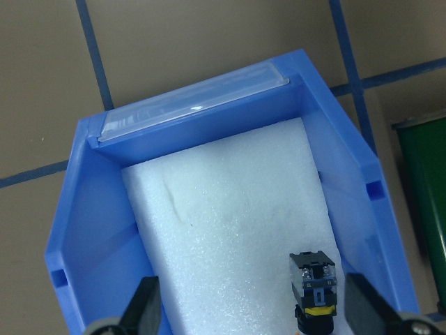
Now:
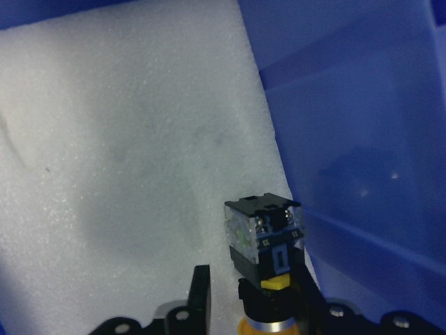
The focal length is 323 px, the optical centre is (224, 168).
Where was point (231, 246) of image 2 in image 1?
[292, 282]
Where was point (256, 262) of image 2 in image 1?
[302, 296]
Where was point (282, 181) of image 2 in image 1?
[332, 243]
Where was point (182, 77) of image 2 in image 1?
[267, 175]
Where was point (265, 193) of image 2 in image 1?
[318, 250]
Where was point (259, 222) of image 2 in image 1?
[306, 272]
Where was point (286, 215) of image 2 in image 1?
[325, 269]
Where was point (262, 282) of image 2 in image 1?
[305, 309]
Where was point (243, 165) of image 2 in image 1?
[304, 231]
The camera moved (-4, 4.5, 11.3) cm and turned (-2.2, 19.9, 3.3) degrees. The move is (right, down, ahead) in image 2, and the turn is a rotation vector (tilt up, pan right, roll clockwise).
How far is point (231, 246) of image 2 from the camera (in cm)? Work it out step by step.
Match in image 1: (292, 282)
Lens distortion: small
Without the rotation = (292, 282) rotated by (2.2, -19.9, -3.3) degrees = (184, 266)
Disparity in x = 184 − 231 = -47 px
Pixels from centre = 184 − 224 = -40 px
Depth = (focal length × move right − pixels from centre × move ahead) / disparity = (323 × (-4) − (-40) × 11.3) / (-47) = (-1292 − (-452)) / (-47) = -840 / (-47) = 17.9 cm
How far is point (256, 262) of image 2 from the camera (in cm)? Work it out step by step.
Match in image 1: (302, 296)
Lens distortion: small
Without the rotation = (302, 296) rotated by (2.2, -19.9, -3.3) degrees = (195, 277)
Disparity in x = 195 − 256 = -61 px
Pixels from centre = 195 − 224 = -29 px
Depth = (focal length × move right − pixels from centre × move ahead) / disparity = (323 × (-4) − (-29) × 11.3) / (-61) = (-1292 − (-327.7)) / (-61) = -964.3 / (-61) = 15.8 cm
